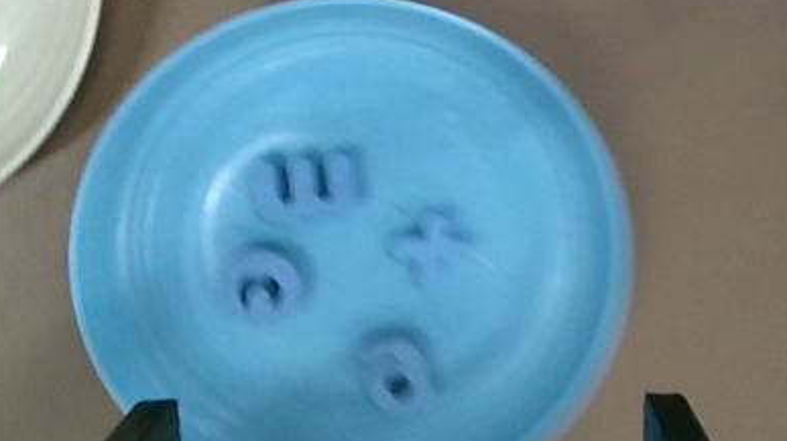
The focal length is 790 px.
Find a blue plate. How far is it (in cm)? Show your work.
Pixel: (352, 232)
Edges: (72, 259), (629, 259)
Apparent span = 629 − 72 = 557 px
Real span ≈ 19.9 cm
Depth = focal length × real span ÷ apparent span = 790 × 19.9 ÷ 557 = 28.2 cm
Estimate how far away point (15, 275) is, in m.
0.298
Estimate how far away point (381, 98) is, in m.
0.291
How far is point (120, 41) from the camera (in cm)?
28.3
